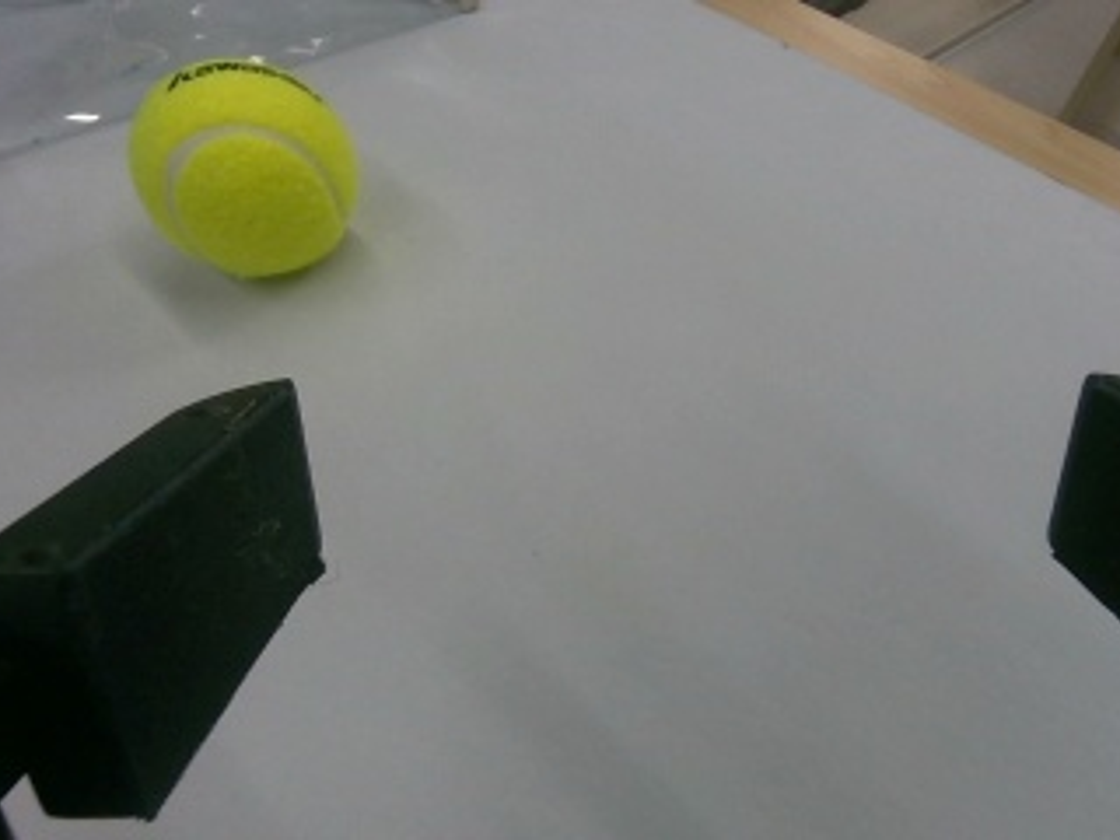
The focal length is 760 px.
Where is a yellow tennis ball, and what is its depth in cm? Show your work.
Location: (239, 145)
Endpoints: (243, 61), (243, 274)
Size in the image = 274 - 61 = 213 px
Actual size ≈ 6.3 cm
Depth = focal length × actual size / size in the image = 760 × 6.3 / 213 = 22.5 cm
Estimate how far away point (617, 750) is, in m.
0.179
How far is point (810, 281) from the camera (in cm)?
29.1
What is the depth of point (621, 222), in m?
0.301
